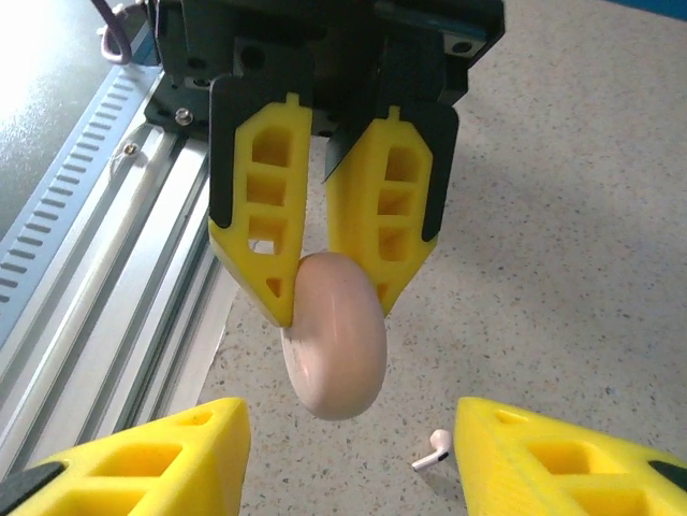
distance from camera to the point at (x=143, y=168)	33 centimetres
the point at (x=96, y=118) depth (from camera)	35 centimetres
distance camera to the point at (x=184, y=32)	12 centimetres
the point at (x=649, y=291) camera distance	34 centimetres
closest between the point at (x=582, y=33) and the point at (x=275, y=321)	the point at (x=275, y=321)
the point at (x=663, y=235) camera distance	36 centimetres
